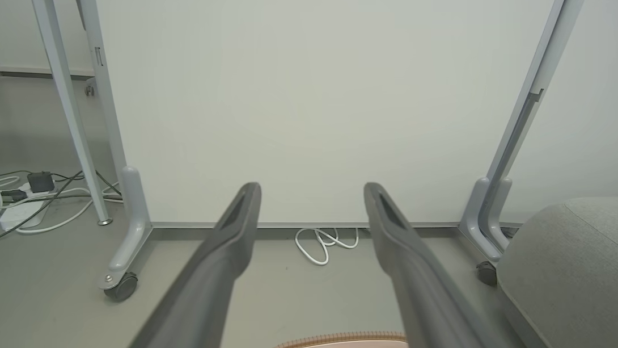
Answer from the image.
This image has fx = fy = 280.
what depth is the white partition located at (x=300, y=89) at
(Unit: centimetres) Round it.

63 cm.

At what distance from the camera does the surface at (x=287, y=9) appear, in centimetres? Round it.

55 cm.

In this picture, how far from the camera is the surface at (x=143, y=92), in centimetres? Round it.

60 cm.

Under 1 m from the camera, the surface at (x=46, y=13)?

Yes.

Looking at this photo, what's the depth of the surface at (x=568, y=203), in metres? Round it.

0.51 m.

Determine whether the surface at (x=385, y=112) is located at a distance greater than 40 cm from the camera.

Yes.

